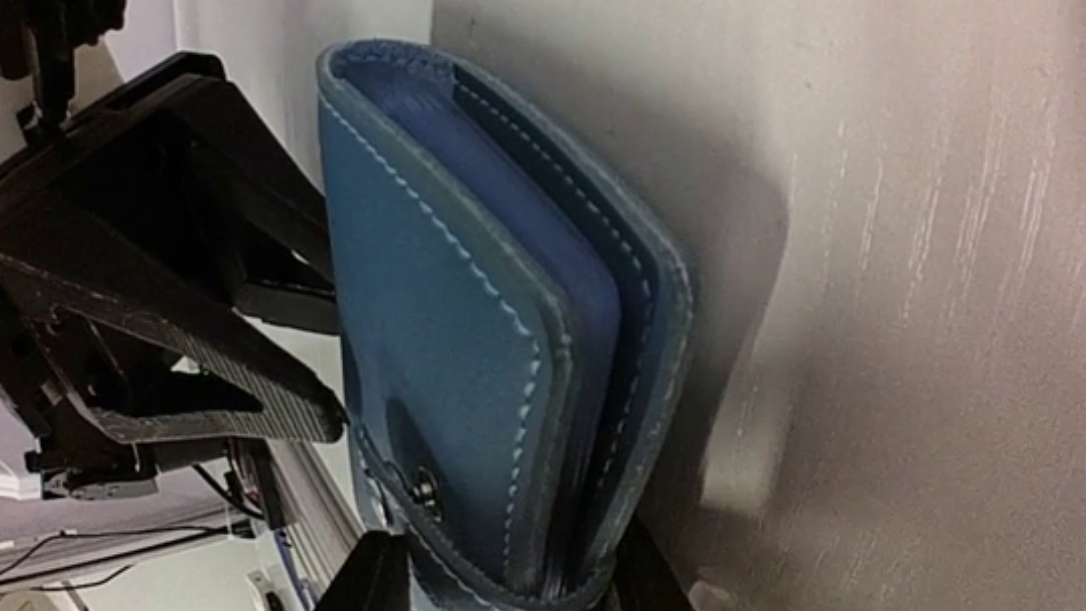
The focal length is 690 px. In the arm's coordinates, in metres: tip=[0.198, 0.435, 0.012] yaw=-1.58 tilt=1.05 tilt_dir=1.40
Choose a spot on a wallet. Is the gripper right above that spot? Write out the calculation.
Wallet: pixel (514, 295)
Where the gripper would land: (485, 560)
Offset right in the picture ≈ 0.008 m
Offset up in the picture ≈ 0.048 m
Picture right, in the arm's axes = (cos(yaw), sin(yaw)) = (cos(-1.58), sin(-1.58)) = (-0.009, -1.000)
Picture up, in the arm's axes = (-sin(yaw), cos(yaw)) = (1.000, -0.009)
Move = offset right × picture right + offset up × picture up = 0.008 × (-0.009, -1.000) + 0.048 × (1.000, -0.009) = (0.048, -0.008) m
New position = tip + move = (0.198, 0.435) + (0.048, -0.008) = (0.246, 0.427) m
Length of the move = √(0.048² + (-0.008)²) = 0.049 m
Lined up (within 0.02 m)? 0.049 ≥ 0.02, so no
